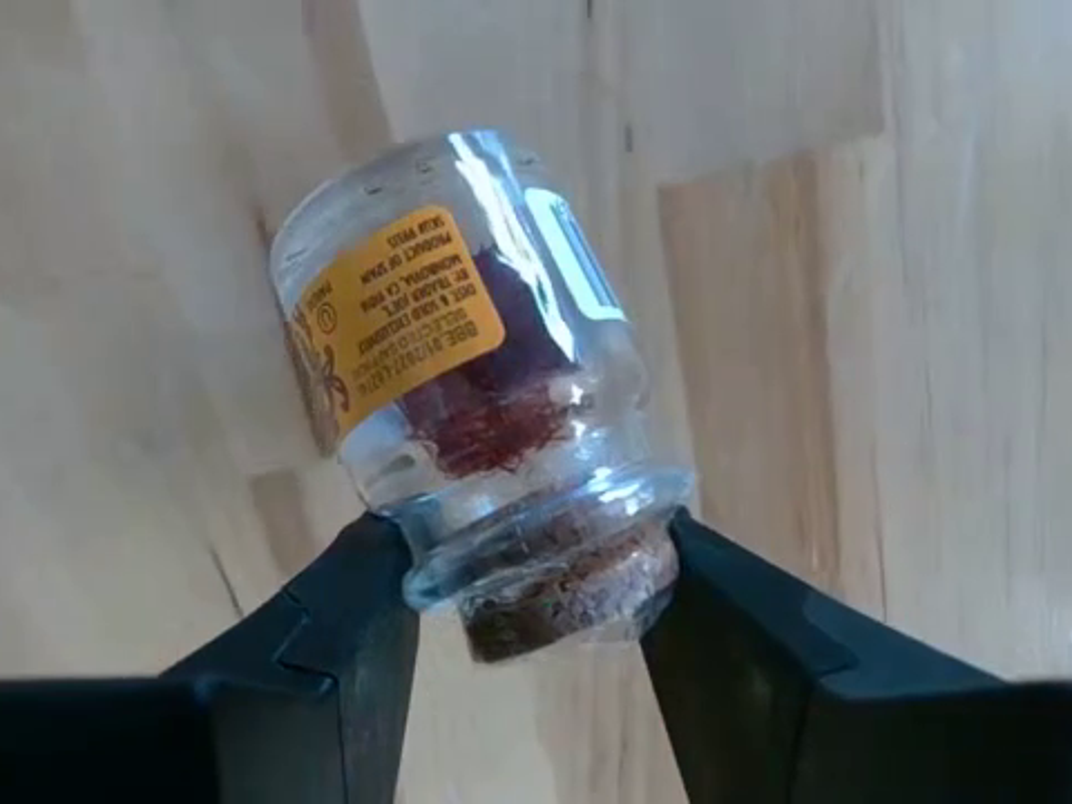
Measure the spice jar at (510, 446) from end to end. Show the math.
Actual size: about 6.3 cm
Endpoints: (373, 161), (600, 632)
Apparent size = sqrt((600 - 373)^2 + (632 - 161)^2) = 523 px
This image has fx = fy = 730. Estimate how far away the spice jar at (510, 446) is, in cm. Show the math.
Distance = focal length * actual size / apparent size = 730 * 6.3 / 523 = 8.8 cm
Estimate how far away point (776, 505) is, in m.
0.152
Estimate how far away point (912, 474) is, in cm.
15.3
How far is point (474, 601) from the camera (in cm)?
8.2
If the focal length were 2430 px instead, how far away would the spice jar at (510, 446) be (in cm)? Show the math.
Distance = focal length * actual size / apparent size = 2430 * 6.3 / 523 = 29.3 cm
